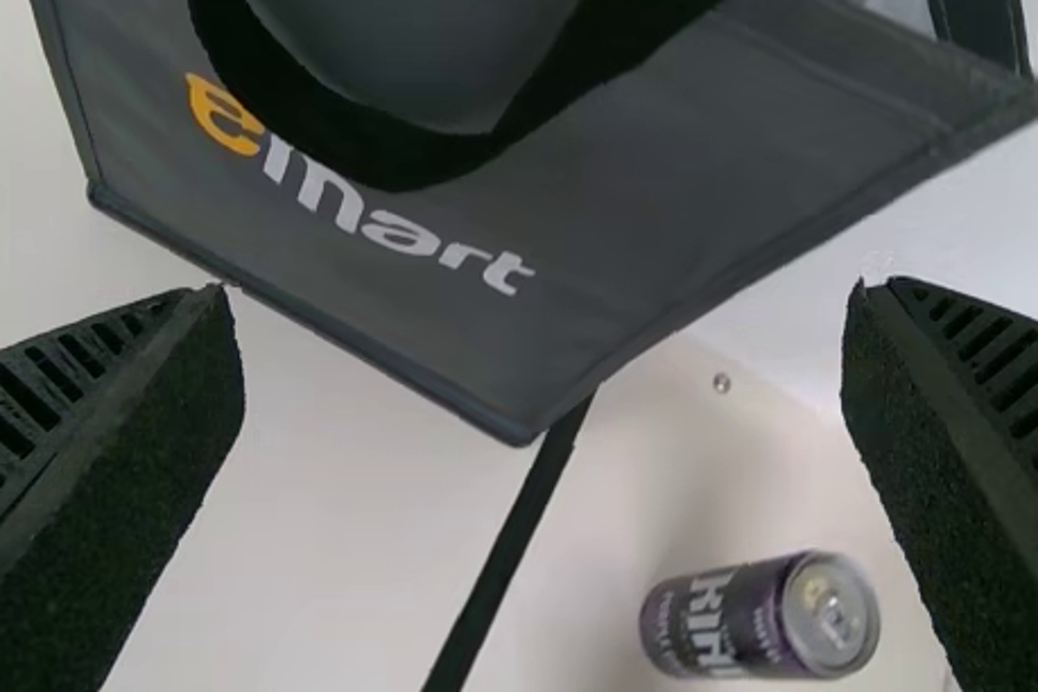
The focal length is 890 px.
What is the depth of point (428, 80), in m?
0.266
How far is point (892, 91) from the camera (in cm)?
22.1
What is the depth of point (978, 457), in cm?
8.0
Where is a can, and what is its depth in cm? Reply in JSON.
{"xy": [792, 618], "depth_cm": 40.4}
